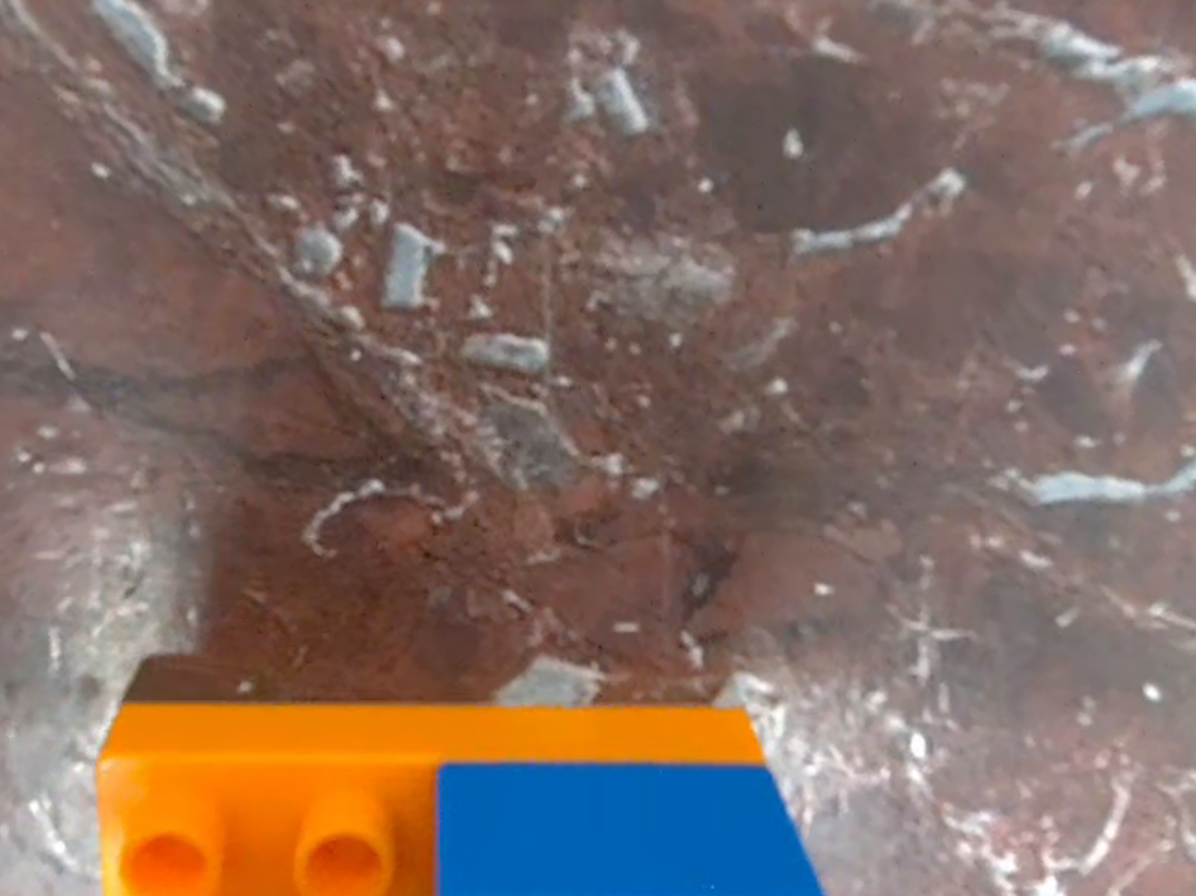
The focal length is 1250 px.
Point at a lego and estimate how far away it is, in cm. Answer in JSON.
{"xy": [607, 854], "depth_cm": 10.6}
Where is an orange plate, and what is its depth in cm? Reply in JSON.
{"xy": [211, 778], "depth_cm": 11.5}
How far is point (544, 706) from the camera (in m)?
0.126
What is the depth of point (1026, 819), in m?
0.131
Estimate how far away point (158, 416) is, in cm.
11.8
